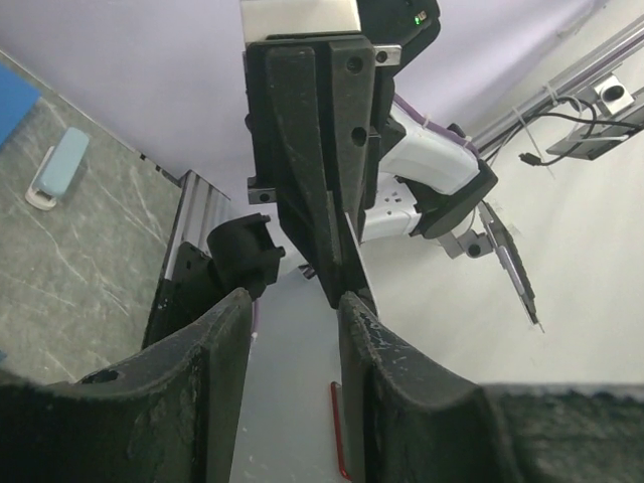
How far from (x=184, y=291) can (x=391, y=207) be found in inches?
11.06

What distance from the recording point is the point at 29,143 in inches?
19.73

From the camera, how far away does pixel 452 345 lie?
54.25 inches

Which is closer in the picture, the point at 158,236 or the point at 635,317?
the point at 158,236

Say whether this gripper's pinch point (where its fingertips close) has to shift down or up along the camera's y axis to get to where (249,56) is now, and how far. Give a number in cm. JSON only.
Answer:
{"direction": "up", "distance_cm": 10.6}

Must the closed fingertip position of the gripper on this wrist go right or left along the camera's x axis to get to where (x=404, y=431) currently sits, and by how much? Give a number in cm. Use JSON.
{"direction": "right", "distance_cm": 2.0}

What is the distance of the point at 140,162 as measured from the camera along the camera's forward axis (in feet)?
2.162

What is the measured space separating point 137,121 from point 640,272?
4.812 ft

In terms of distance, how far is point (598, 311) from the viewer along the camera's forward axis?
143.9cm

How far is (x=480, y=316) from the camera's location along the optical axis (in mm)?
1310

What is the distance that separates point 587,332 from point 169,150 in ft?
4.867

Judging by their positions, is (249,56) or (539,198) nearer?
(249,56)

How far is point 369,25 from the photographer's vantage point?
0.276 meters

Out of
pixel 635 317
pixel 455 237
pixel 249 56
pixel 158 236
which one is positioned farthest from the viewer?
pixel 635 317

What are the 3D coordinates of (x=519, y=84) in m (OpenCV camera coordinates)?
(0.357, -0.284, 0.790)

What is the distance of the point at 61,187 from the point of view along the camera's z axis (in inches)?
17.77

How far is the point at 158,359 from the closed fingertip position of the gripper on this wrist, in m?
0.070

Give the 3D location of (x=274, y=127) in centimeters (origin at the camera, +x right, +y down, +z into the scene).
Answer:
(-2.4, -5.7, 21.9)

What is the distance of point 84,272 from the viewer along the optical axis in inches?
18.06

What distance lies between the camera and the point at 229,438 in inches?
4.82

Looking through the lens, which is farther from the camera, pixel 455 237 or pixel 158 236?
pixel 455 237

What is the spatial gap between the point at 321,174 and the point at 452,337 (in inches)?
49.55

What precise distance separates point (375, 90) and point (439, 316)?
113.0 centimetres

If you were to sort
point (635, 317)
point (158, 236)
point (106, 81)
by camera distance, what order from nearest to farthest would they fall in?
point (158, 236) → point (106, 81) → point (635, 317)

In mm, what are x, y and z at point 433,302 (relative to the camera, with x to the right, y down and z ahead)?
(314, 173, 1236)

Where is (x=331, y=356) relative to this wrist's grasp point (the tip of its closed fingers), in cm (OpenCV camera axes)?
(2.6, 18.9, 63.3)

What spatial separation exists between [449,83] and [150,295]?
601 mm
